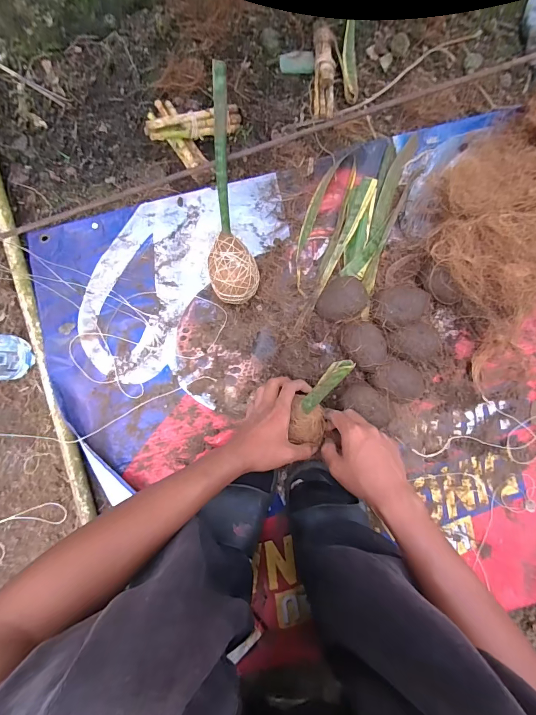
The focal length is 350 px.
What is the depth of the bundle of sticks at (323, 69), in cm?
55.8
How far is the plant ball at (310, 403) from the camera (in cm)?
41.1
